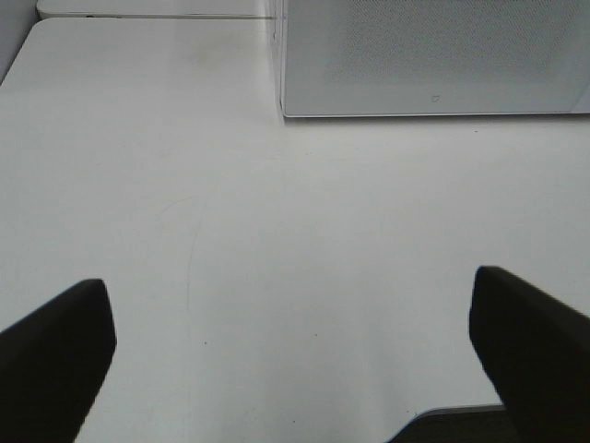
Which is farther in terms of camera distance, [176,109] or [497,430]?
[176,109]

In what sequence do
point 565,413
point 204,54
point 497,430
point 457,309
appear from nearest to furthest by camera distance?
1. point 565,413
2. point 497,430
3. point 457,309
4. point 204,54

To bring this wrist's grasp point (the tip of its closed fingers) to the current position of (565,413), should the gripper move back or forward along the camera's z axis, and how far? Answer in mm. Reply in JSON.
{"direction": "back", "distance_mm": 36}

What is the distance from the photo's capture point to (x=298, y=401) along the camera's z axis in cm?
34.8

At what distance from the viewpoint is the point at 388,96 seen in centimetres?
51.5

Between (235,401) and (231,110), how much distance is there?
0.34m

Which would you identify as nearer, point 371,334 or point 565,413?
point 565,413

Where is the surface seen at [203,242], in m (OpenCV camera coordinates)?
(-0.086, 0.039, 0.433)

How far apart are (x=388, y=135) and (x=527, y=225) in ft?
0.58

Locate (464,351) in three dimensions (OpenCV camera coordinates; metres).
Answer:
(0.141, 0.124, 0.379)

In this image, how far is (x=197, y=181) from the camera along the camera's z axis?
1.579ft

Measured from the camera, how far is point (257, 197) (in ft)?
1.55

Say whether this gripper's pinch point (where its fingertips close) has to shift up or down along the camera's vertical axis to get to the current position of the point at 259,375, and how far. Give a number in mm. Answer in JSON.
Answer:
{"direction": "down", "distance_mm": 105}

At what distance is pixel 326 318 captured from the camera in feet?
1.28

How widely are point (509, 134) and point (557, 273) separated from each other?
0.626 feet

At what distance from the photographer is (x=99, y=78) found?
0.58 metres

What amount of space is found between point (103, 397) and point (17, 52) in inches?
19.45

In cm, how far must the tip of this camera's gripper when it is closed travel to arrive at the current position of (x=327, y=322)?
27.9

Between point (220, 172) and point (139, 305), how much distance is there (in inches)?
6.47

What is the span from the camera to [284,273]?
0.42 m

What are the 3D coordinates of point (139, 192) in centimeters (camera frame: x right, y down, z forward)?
(-15.7, -0.9, 46.8)

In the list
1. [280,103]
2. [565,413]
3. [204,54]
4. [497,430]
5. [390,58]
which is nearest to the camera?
[565,413]

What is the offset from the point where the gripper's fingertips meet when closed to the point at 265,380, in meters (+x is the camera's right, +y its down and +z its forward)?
(-0.022, 0.108, 0.236)

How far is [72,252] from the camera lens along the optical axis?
42.0cm

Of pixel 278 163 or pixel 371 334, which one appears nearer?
pixel 371 334

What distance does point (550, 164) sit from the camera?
20.45 inches

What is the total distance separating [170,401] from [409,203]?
0.953ft
